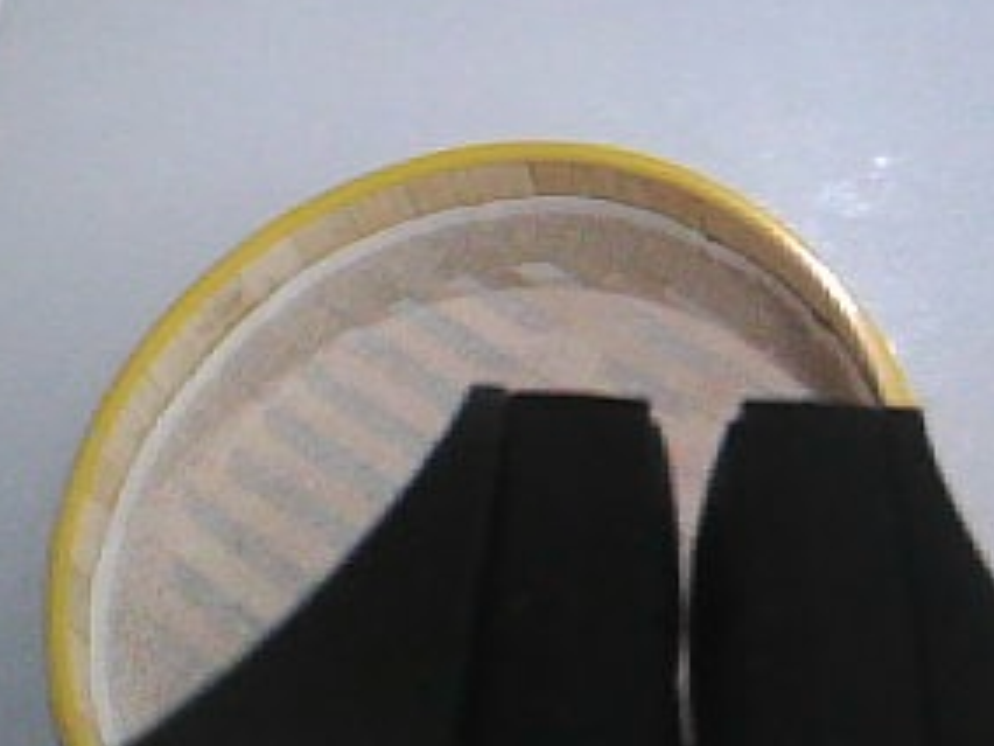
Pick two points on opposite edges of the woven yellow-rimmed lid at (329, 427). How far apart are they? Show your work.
Actual size ≈ 20.3 cm
Opposite edges: (53, 540), (796, 238)
Size in the image = √((796 - 53)² + (540 - 238)²) = 802 px
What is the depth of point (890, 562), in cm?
9.6
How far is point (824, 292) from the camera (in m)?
0.448
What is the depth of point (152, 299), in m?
0.549
